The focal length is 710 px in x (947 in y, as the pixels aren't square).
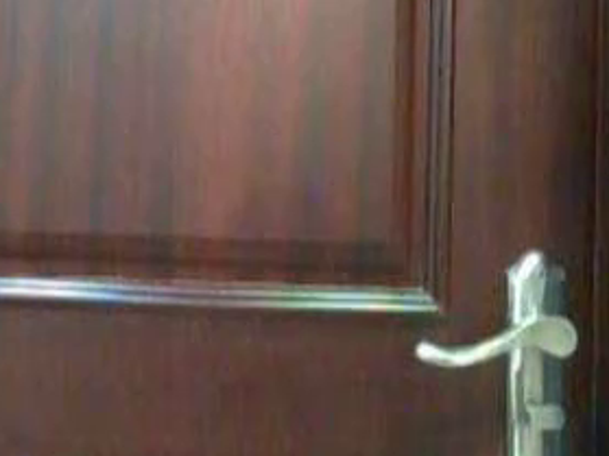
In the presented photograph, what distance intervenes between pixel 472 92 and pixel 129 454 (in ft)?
1.168

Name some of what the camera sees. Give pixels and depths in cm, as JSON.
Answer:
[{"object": "dark wooden door", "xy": [182, 40], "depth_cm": 58.4}]

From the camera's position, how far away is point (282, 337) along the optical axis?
1.920 ft

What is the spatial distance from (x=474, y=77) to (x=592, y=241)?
133 millimetres

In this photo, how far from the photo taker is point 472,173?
599mm

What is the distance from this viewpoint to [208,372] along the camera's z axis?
0.580 meters

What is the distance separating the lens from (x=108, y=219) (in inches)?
22.64

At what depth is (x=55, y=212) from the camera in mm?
572

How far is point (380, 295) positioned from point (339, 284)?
0.110 feet

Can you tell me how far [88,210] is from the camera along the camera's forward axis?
1.883 ft

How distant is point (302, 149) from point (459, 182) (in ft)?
0.413

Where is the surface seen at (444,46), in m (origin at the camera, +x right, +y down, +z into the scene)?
(0.108, -0.108, 0.597)

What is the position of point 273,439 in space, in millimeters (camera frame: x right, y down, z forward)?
(-26, 131, 583)

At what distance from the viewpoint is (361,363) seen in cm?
58.9

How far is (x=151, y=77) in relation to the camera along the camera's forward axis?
582 mm
